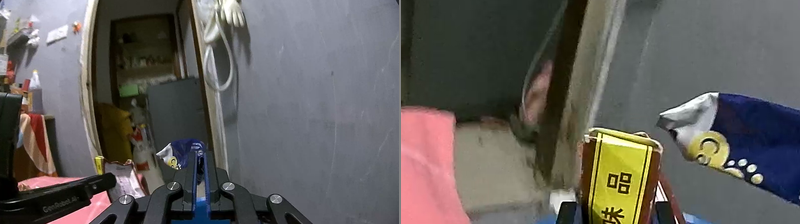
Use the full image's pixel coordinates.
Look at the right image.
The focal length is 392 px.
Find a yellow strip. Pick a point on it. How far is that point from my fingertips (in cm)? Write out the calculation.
Where the fingertips would meet: pixel (611, 215), depth ≈ 13.1 cm
Yellow strip: pixel (619, 214), depth ≈ 11.3 cm
Forward = object depth - fingertip depth = 11.3 - 13.1 = -1.8 cm
Right of the fingertips ≈ 0.3 cm
Down from the fingertips ≈ -0.5 cm
Total distance = √(forward² + right² + down²) = √((-1.8)² + 0.3² + (-0.5)²) = 1.9 cm
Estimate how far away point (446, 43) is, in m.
1.01
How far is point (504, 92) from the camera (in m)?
1.21
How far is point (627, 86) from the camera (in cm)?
95.3
